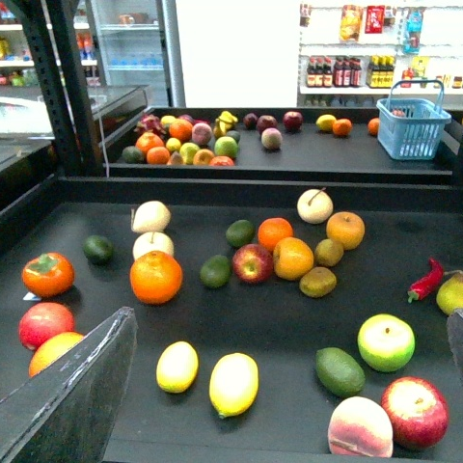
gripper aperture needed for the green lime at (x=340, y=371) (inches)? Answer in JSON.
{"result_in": 3.1}
